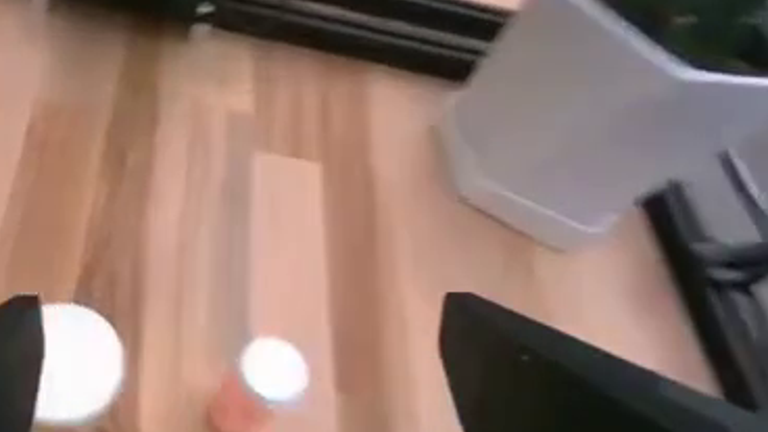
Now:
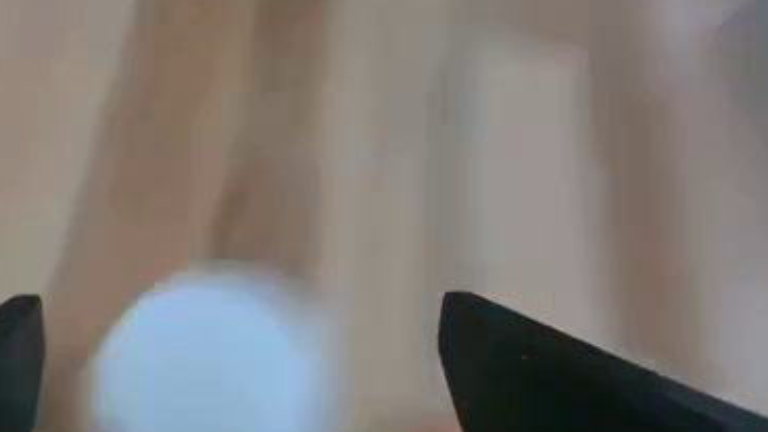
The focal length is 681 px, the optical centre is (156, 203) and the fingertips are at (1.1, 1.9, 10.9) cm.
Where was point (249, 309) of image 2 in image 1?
[99, 331]
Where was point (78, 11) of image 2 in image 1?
out of view
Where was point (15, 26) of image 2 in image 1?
out of view
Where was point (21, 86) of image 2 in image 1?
out of view
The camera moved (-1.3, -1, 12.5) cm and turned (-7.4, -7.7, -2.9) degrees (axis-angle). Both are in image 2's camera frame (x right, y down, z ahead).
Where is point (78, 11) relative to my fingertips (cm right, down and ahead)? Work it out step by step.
Match in image 1: out of view, so can't triangulate
Depth ≈ 24.9 cm
Right of the camera = (x - centre x) × depth / focal length = (78 - 156) × 24.9 / 681 = -2.9 cm
Down from the camera = (y - centre y) × depth / focal length = (11 - 203) × 24.9 / 681 = -7.0 cm
From the fingertips = (right, down, depth) - fingertips = (-2.9, -7.0, 24.9) - (1.1, 1.9, 10.9) = (-4.0, -8.9, 14.0) cm
Is that point where the fingertips would close? no
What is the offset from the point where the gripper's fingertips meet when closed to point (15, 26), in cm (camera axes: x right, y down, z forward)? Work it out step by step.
Match in image 1: out of view, so can't triangulate
Depth ≈ 24.2 cm
Right of the camera = (x - centre x) × depth / focal length = (15 - 156) × 24.2 / 681 = -5.0 cm
Down from the camera = (y - centre y) × depth / focal length = (26 - 203) × 24.2 / 681 = -6.3 cm
From the fingertips = (right, down, depth) - fingertips = (-5.0, -6.3, 24.2) - (1.1, 1.9, 10.9) = (-6.1, -8.2, 13.3) cm
Is that point where the fingertips would close? no
